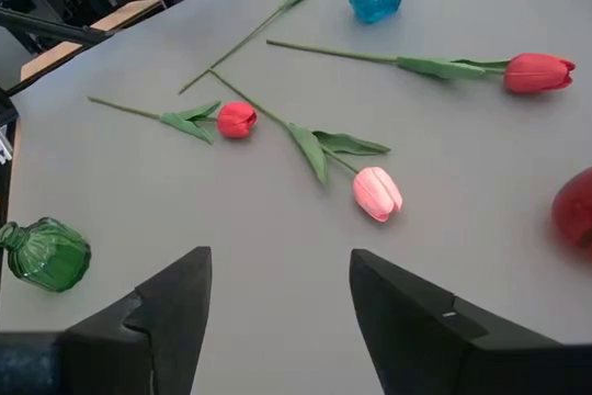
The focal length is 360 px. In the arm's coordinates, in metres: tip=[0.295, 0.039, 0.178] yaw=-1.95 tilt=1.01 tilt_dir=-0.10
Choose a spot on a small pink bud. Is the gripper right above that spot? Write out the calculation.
Small pink bud: at (376, 193)
Going straight down, the gripper lands at: (367, 359)
Offset right in the image ≈ 0.031 m
Offset up in the image ≈ 0.119 m
Image right, in the arm's axes = (cos(yaw), sin(yaw)) = (cos(-1.95), sin(-1.95)) = (-0.370, -0.929)
Image up, in the arm's axes = (-sin(yaw), cos(yaw)) = (0.929, -0.370)
Move = offset right * image right + offset up * image up = 0.031 * (-0.370, -0.929) + 0.119 * (0.929, -0.370) = (0.099, -0.073) m
New position = tip + move = (0.295, 0.039) + (0.099, -0.073) = (0.394, -0.034) m
Length of the move = sqrt(0.099^2 + (-0.073)^2) = 0.123 m
Lined up (within 0.02 m)? 0.123 >= 0.02, so no
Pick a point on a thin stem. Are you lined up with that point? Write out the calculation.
Thin stem: at (330, 153)
Going straight down, the gripper lands at: (367, 359)
Offset right in the image ≈ -0.002 m
Offset up in the image ≈ 0.183 m
Image right, in the arm's axes = (cos(yaw), sin(yaw)) = (cos(-1.95), sin(-1.95)) = (-0.370, -0.929)
Image up, in the arm's axes = (-sin(yaw), cos(yaw)) = (0.929, -0.370)
Move = offset right * image right + offset up * image up = -0.002 * (-0.370, -0.929) + 0.183 * (0.929, -0.370) = (0.171, -0.066) m
New position = tip + move = (0.295, 0.039) + (0.171, -0.066) = (0.466, -0.027) m
Length of the move = sqrt(0.171^2 + (-0.066)^2) = 0.183 m
Lined up (within 0.02 m)? 0.183 >= 0.02, so no
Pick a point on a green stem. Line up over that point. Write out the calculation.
Green stem: at (143, 113)
Going straight down, the gripper lands at: (367, 359)
Offset right in the image ≈ -0.242 m
Offset up in the image ≈ 0.327 m
Image right, in the arm's axes = (cos(yaw), sin(yaw)) = (cos(-1.95), sin(-1.95)) = (-0.370, -0.929)
Image up, in the arm's axes = (-sin(yaw), cos(yaw)) = (0.929, -0.370)
Move = offset right * image right + offset up * image up = -0.242 * (-0.370, -0.929) + 0.327 * (0.929, -0.370) = (0.393, 0.104) m
New position = tip + move = (0.295, 0.039) + (0.393, 0.104) = (0.688, 0.143) m
Length of the move = sqrt(0.393^2 + 0.104^2) = 0.407 m
Lined up before the move (within 0.02 m)? 0.407 >= 0.02, so no
